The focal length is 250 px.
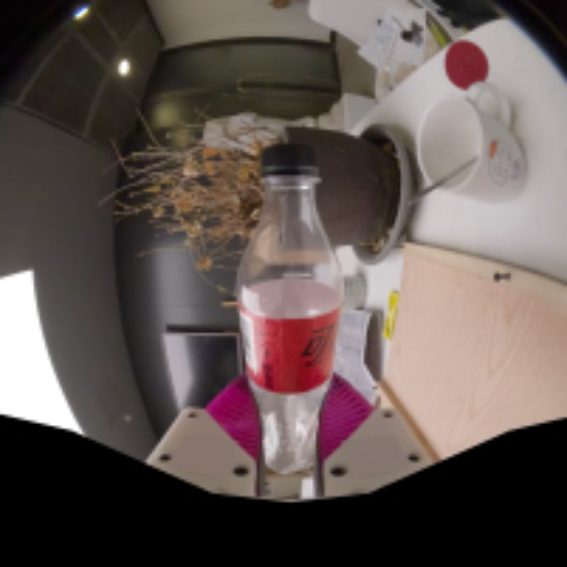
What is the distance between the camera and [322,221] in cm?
34.9

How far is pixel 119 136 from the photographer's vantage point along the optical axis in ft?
6.693

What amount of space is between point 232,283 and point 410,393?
2.322 metres

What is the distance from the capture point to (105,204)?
2096mm

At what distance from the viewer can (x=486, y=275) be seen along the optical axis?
0.179 metres

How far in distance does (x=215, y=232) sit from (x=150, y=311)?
2.516m

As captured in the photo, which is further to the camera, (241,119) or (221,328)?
(221,328)

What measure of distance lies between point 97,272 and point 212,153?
249.0 cm

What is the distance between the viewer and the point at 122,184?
2.272m

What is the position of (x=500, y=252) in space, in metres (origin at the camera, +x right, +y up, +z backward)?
(0.217, 0.030, -0.171)

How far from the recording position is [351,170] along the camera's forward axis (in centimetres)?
31.9

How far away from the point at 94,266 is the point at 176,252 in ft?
3.130

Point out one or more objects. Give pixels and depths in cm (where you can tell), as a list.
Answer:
- white mug (449, 139): 16.4 cm
- clear plastic bottle (291, 317)
- pale wooden board (497, 359)

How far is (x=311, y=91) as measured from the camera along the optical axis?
2.449 m

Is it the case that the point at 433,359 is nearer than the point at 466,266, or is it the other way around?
the point at 466,266

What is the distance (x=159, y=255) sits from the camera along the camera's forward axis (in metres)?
2.421

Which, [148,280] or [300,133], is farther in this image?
[148,280]

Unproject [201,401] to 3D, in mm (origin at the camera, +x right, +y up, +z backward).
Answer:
(-1015, -1458, -2665)
